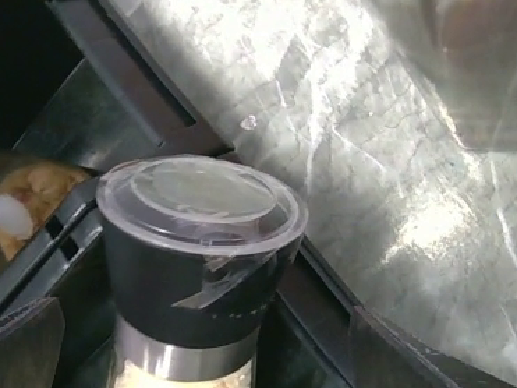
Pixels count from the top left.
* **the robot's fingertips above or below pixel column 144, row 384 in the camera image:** above
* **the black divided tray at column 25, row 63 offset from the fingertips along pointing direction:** 15.7 cm
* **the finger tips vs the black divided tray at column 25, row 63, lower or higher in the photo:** lower
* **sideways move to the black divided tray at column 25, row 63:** 9.4 cm to the left
